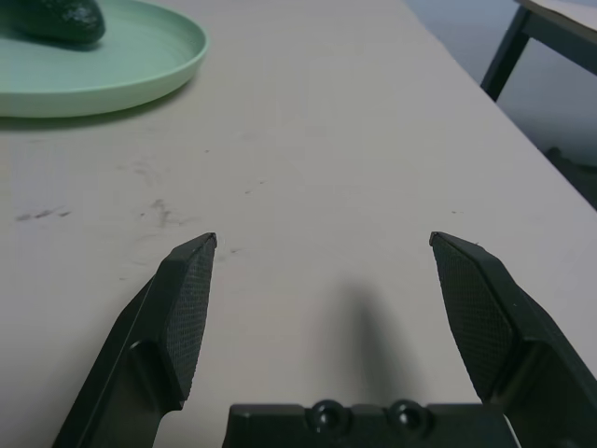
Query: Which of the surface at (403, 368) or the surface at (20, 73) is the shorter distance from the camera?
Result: surface at (403, 368)
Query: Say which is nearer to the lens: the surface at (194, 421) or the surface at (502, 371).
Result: surface at (502, 371)
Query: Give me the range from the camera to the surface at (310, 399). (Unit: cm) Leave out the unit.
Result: 12.8
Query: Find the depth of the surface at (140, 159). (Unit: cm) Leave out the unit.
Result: 20.3
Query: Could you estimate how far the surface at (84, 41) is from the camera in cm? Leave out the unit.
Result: 27.6
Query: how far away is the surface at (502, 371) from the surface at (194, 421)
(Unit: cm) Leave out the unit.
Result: 9.1
